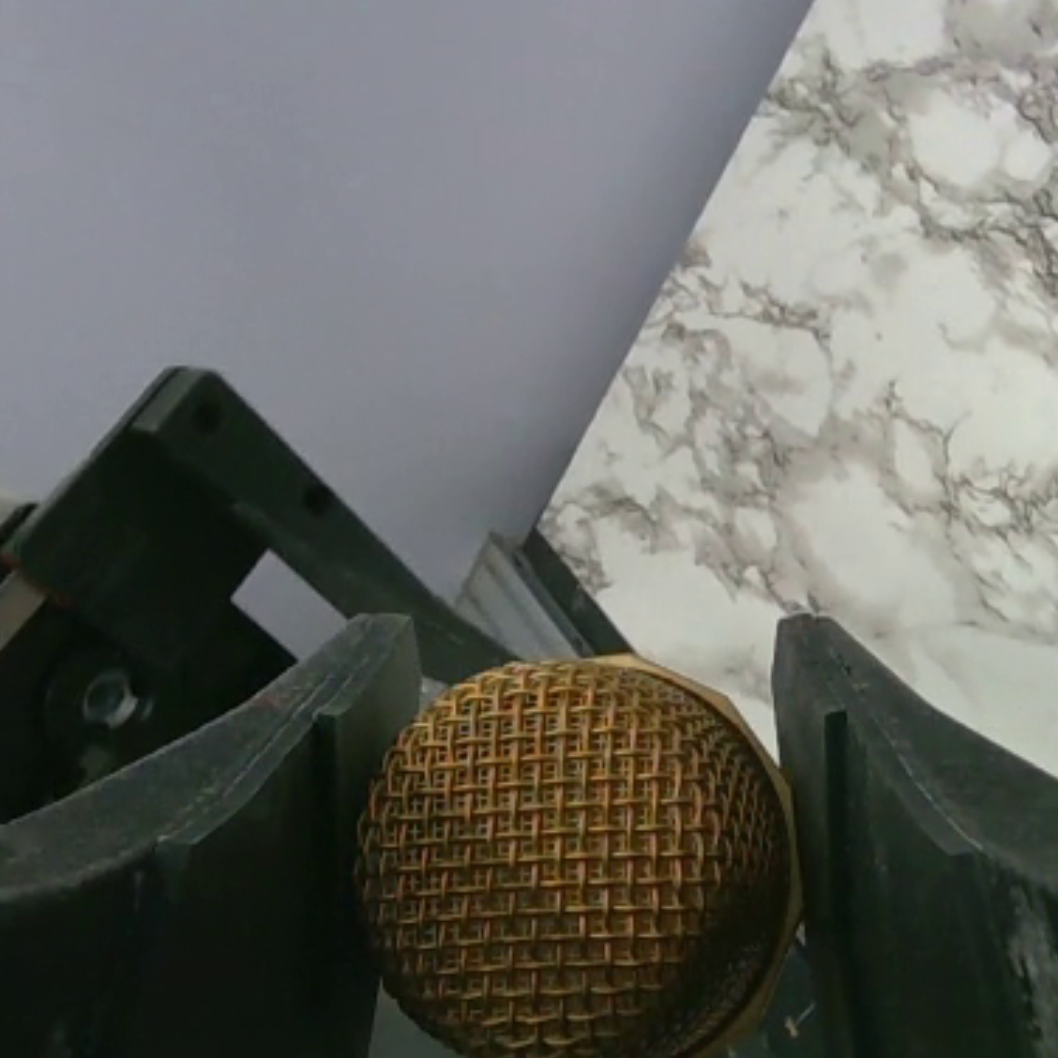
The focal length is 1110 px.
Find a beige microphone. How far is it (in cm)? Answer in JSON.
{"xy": [578, 882], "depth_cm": 10.7}
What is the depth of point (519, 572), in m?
0.825
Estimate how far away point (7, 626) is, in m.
0.240
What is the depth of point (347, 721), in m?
0.112
